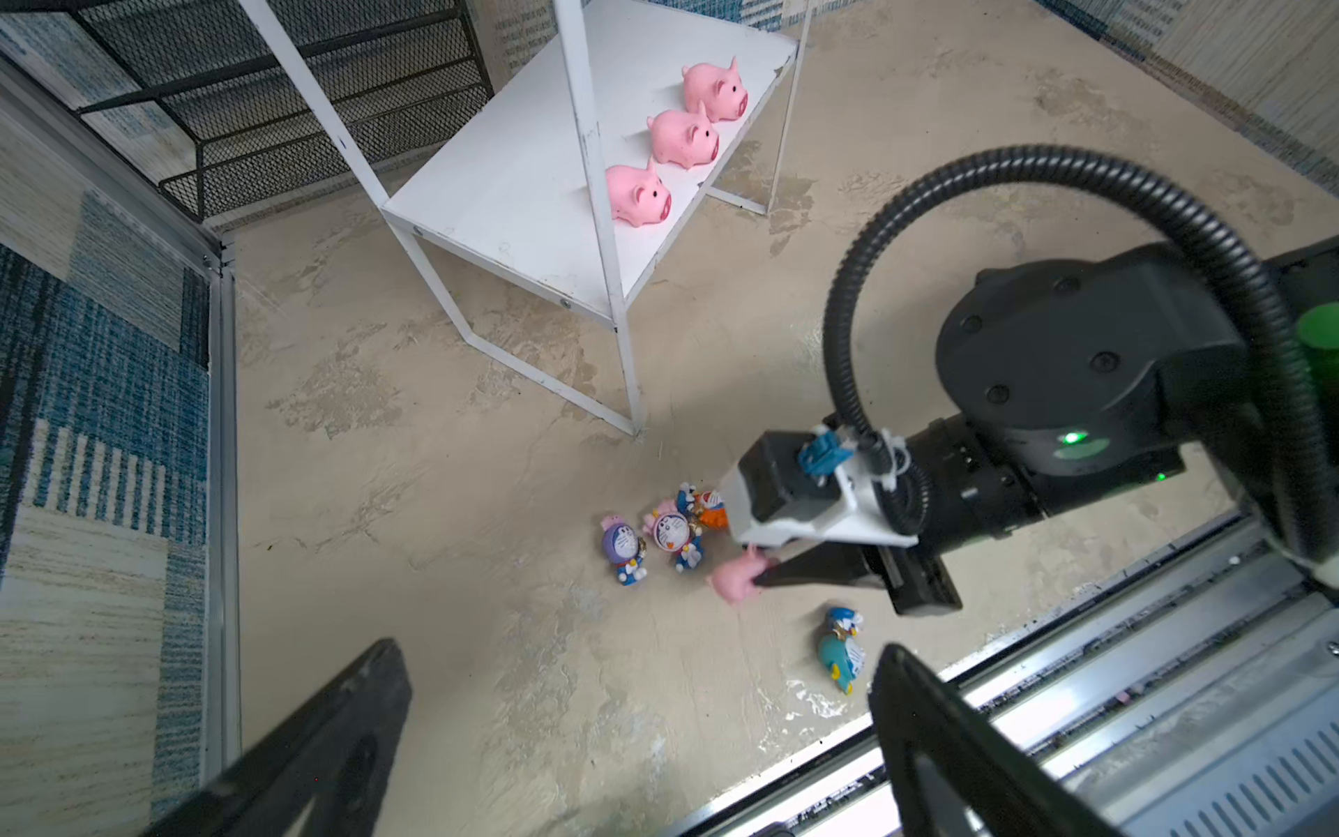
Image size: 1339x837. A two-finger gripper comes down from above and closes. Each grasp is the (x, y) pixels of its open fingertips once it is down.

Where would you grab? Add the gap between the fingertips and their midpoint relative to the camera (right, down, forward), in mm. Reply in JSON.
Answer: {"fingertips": [[626, 154], [741, 143]], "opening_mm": 80, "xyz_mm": [28, -166, 326]}

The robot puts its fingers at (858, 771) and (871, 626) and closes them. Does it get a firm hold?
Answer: No

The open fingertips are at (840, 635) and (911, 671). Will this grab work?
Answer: No

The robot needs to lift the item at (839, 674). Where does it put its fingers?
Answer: [[802, 635], [871, 660]]

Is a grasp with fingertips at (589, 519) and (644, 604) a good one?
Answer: Yes

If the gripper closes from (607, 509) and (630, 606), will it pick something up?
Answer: Yes

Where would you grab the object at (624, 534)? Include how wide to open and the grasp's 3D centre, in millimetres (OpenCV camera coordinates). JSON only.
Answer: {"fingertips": [[628, 513], [629, 596]], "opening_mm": 60, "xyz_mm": [-12, 112, 375]}

